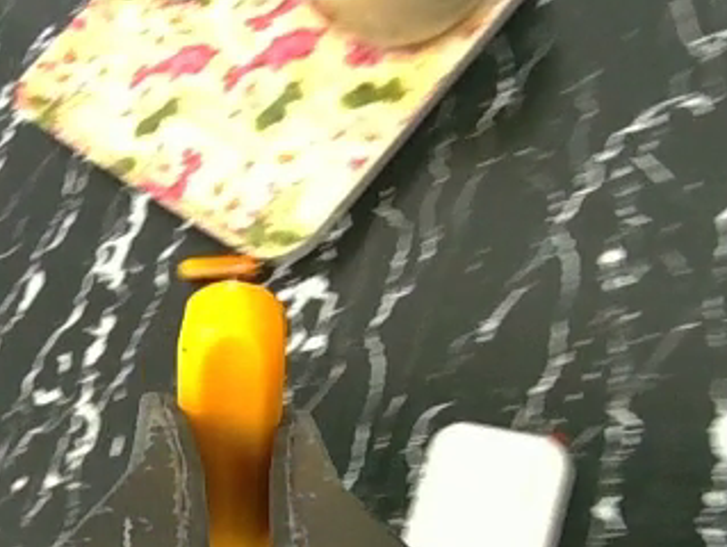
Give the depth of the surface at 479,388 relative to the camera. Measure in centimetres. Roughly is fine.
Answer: 36 centimetres
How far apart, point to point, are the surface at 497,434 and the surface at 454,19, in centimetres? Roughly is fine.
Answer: 22 centimetres
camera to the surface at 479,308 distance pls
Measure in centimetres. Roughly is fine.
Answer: 38 centimetres
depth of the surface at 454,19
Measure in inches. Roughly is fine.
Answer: 18 inches
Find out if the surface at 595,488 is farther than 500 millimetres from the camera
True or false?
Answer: False
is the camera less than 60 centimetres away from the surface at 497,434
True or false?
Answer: True
